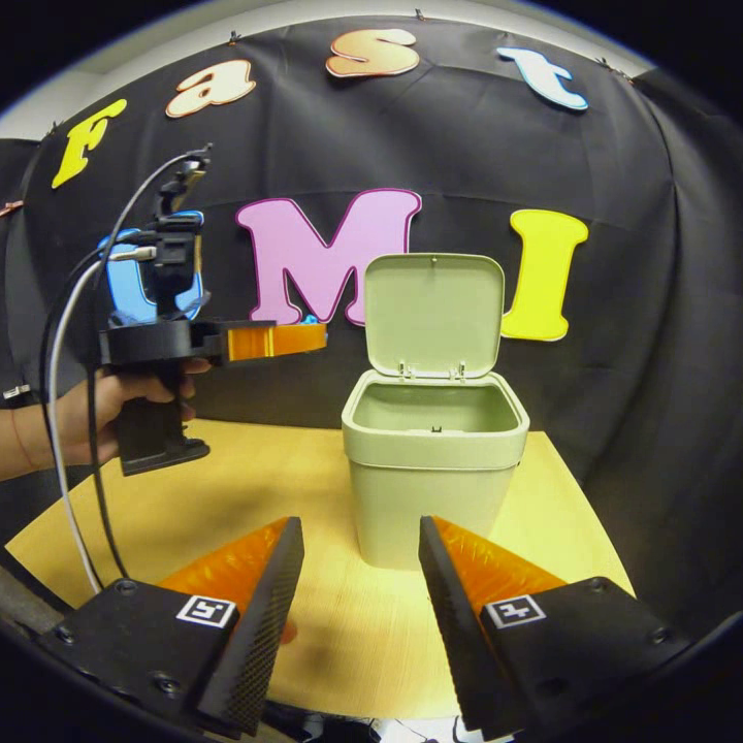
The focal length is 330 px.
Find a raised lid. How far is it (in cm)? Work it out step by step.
Position in the image: (433, 311)
Edge pixels: (365, 315), (502, 315)
Apparent size = 502 - 365 = 137 px
Physical size ≈ 18.9 cm
Depth = focal length * physical size / apparent size = 330 * 18.9 / 137 = 45.5 cm
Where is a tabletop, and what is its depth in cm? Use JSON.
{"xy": [218, 495], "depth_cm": 57.8}
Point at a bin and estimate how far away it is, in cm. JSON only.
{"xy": [433, 453], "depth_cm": 31.6}
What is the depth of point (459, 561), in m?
0.103
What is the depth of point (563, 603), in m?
0.058
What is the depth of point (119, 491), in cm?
55.0
